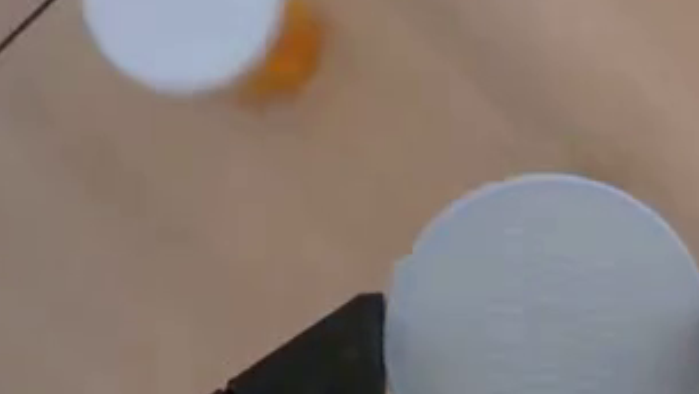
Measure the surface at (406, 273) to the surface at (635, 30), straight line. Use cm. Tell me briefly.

approx 20.3 cm

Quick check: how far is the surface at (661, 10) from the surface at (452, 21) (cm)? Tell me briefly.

They're about 7.8 cm apart.

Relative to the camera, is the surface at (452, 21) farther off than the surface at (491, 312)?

Yes

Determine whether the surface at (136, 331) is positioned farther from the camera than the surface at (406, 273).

Yes

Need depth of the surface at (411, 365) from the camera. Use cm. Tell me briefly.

Roughly 9.8 cm from the viewpoint.

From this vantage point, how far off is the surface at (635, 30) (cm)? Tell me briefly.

26.1 cm from the camera.

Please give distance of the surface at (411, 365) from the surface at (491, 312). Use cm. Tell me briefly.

I'd say 1.3 cm.

